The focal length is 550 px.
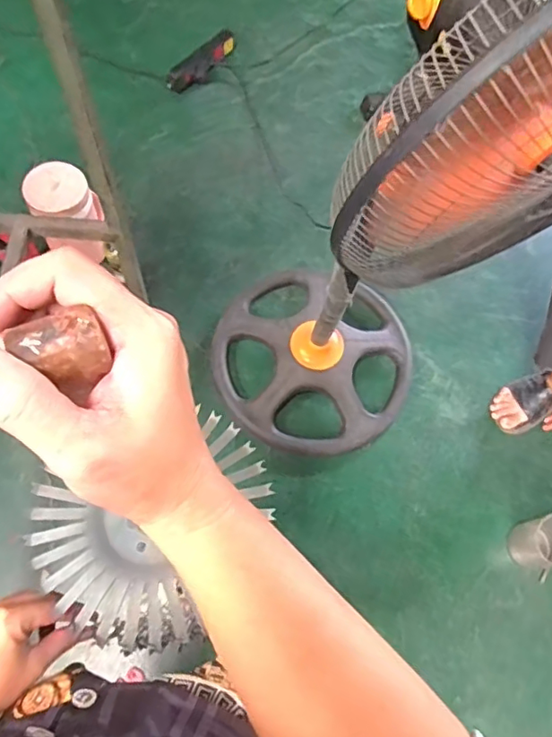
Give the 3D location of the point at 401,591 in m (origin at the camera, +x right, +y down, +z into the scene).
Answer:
(0.277, 0.490, 1.215)

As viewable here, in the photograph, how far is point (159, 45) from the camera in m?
1.832

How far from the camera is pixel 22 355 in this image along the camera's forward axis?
0.184m

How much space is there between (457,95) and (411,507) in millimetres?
1072

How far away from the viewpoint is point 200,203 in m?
1.550

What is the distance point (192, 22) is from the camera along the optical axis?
73.59 inches

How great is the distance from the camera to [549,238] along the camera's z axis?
1606 mm

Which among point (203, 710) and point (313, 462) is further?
point (313, 462)

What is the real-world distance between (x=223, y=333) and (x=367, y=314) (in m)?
0.405

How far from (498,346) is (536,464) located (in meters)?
0.323

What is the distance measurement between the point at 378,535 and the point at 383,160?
101.0cm

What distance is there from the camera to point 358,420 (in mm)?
1333

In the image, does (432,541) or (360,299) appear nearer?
(432,541)

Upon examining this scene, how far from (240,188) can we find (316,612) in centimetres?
144.1

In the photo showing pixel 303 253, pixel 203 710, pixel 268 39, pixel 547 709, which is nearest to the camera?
pixel 203 710

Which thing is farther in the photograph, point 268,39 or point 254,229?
point 268,39

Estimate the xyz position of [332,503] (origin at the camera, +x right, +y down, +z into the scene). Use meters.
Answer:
(0.132, 0.313, 1.281)

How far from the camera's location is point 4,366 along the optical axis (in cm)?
17.4

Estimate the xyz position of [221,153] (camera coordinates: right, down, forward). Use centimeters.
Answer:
(-15.6, -61.7, 158.8)

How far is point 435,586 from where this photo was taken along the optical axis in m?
1.220

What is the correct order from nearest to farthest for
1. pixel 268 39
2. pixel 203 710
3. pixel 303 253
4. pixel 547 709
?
pixel 203 710
pixel 547 709
pixel 303 253
pixel 268 39

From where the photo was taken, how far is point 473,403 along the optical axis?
1392 mm

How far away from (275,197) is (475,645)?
1.185m
